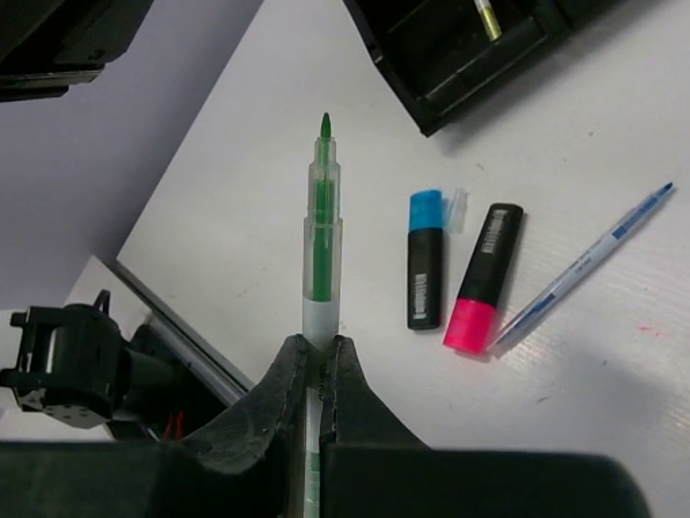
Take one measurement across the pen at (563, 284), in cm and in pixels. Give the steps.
True size ≈ 14.5 cm
Opposite edges: (491, 353), (670, 183)
Size in pixels = √((670 - 491)² + (353 - 183)²) = 247 px
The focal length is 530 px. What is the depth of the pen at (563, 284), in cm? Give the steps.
Distance = focal length · true size / size in pixels = 530 · 14.5 / 247 = 31.1 cm
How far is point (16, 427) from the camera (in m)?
0.671
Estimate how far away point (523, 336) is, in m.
0.331
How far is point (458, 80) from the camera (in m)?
0.382
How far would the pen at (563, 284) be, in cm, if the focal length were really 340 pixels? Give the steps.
Distance = focal length · true size / size in pixels = 340 · 14.5 / 247 = 20.0 cm
